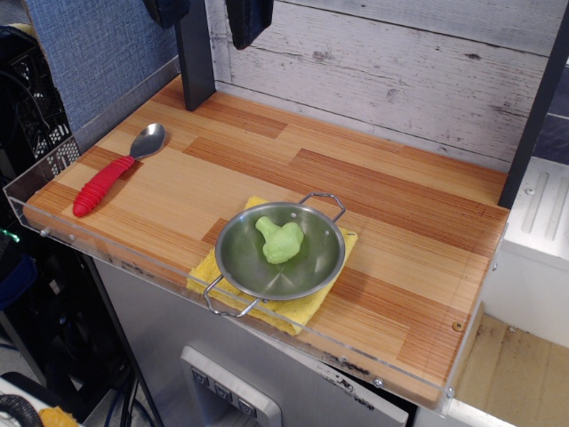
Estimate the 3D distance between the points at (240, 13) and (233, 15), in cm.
0.5
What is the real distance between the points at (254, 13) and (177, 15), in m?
0.059
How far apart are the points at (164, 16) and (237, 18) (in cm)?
6.0
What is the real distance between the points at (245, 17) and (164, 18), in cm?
6.5
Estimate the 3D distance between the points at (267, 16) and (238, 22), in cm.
2.4
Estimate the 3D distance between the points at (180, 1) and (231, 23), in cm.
5.8
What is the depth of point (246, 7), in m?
0.272
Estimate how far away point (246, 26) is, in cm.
28.1
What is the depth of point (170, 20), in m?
0.320
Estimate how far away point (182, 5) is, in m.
0.325
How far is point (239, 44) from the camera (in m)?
0.293
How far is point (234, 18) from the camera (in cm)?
28.0
